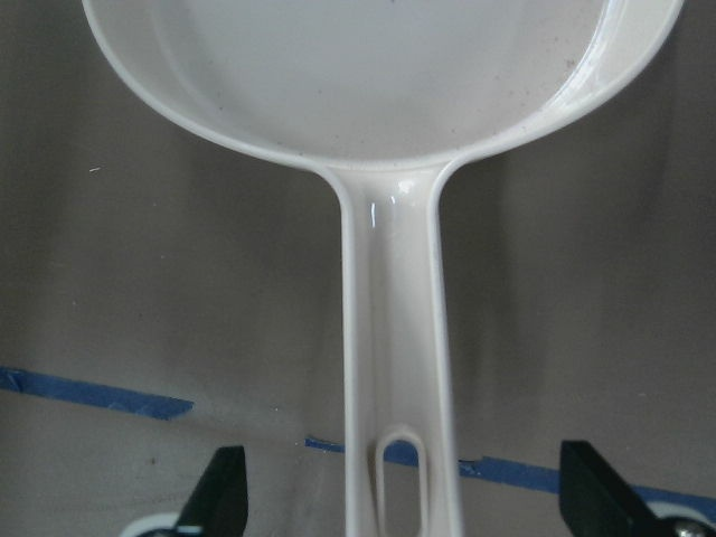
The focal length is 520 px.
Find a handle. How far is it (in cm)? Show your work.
Pixel: (398, 392)
Opposite edges: (344, 357), (447, 351)
Size in pixels = √((447 − 344)² + (357 − 351)²) = 103 px
True size ≈ 2.9 cm
Depth = focal length × true size / size in pixels = 520 × 2.9 / 103 = 14.6 cm
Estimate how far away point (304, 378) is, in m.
0.22
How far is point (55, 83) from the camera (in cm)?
22.8
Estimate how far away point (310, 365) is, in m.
0.22
